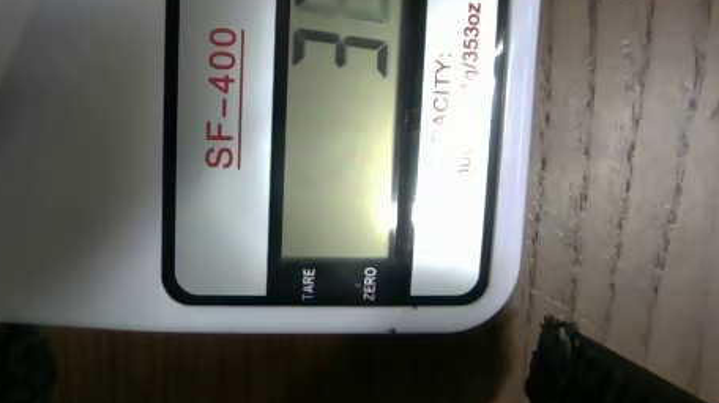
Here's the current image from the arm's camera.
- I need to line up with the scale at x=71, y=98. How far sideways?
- 3.6 centimeters to the left
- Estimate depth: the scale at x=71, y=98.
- Approximately 8.4 centimeters
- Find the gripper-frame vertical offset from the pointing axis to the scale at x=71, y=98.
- 4.7 centimeters up
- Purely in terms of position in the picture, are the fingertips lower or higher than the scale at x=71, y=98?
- Lower
